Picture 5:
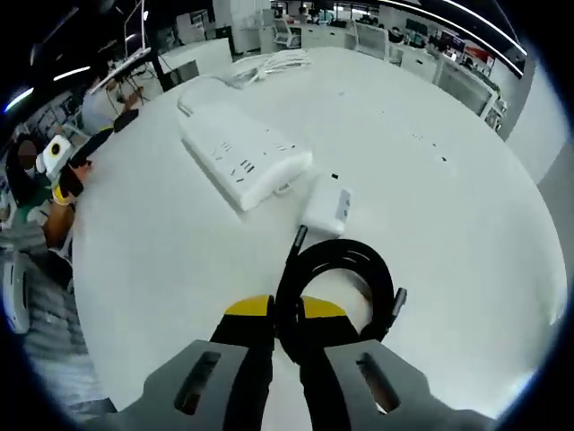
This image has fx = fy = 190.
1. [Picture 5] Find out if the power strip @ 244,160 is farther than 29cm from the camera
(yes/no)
no
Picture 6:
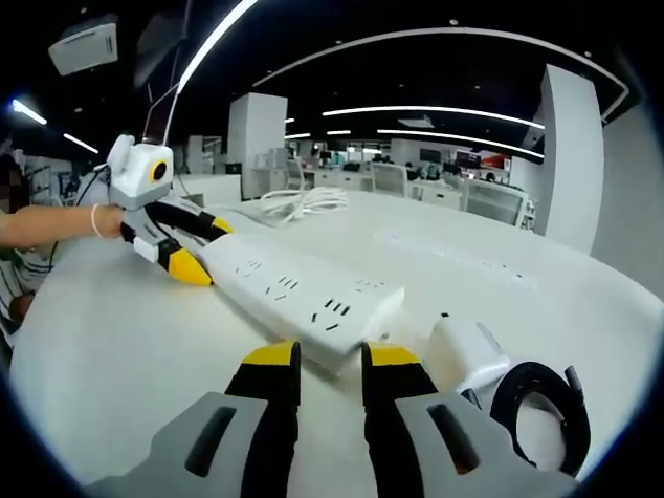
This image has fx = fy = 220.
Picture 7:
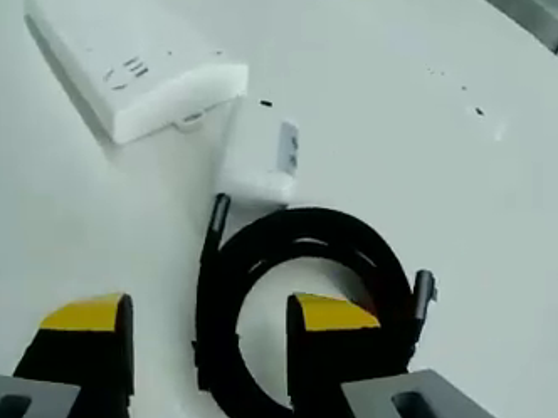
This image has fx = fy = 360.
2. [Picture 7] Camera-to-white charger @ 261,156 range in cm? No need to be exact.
15cm
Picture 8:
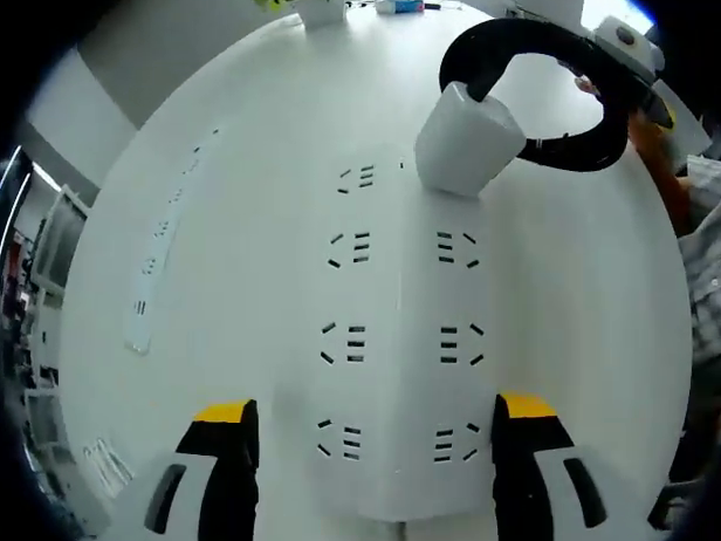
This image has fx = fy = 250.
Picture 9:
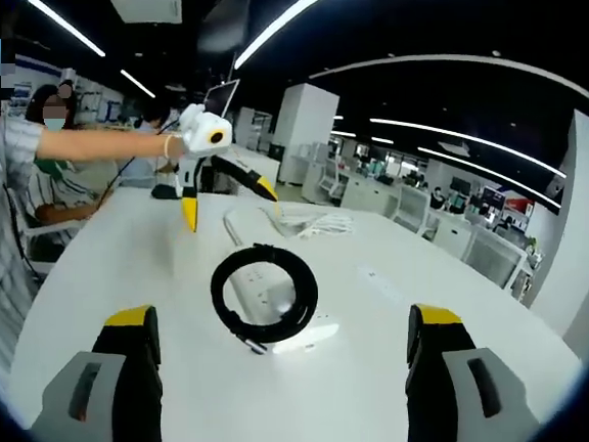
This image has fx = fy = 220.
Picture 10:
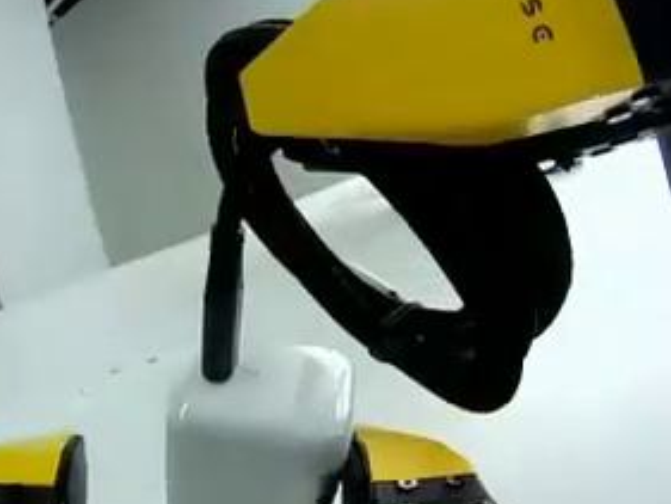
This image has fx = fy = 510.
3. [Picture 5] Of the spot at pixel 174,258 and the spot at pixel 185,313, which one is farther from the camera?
the spot at pixel 174,258
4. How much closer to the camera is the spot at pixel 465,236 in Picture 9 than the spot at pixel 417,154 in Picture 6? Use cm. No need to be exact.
295cm
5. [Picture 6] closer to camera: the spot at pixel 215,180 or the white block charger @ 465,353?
the white block charger @ 465,353
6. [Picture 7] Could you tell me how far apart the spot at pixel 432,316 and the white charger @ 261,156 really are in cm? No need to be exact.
12cm
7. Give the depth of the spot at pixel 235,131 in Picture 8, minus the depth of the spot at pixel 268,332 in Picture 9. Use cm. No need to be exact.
5cm
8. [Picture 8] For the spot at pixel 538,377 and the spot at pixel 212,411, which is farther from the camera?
the spot at pixel 538,377
